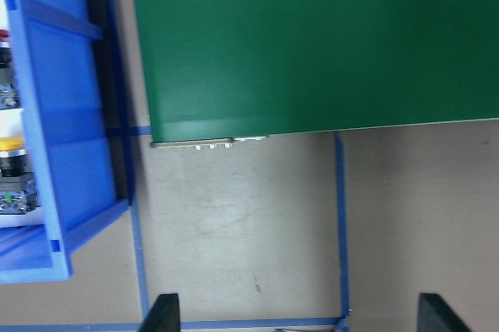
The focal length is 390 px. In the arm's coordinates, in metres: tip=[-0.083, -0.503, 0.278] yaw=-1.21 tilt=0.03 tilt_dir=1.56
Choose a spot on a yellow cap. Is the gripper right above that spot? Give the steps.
Yellow cap: pixel (8, 142)
Spot straight below the gripper: (292, 185)
Offset right in the image ≈ -0.286 m
Offset up in the image ≈ 0.058 m
Image right, in the arm's axes = (cos(yaw), sin(yaw)) = (cos(-1.21), sin(-1.21)) = (0.353, -0.936)
Image up, in the arm's axes = (-sin(yaw), cos(yaw)) = (0.936, 0.353)
Move = offset right × image right + offset up × image up = -0.286 × (0.353, -0.936) + 0.058 × (0.936, 0.353) = (-0.047, 0.288) m
Target = tip + move = (-0.083, -0.503) + (-0.047, 0.288) = (-0.130, -0.215) m
Distance to move = √((-0.047)² + 0.288²) = 0.292 m
Lined up (within 0.02 m)? 0.292 ≥ 0.02, so no
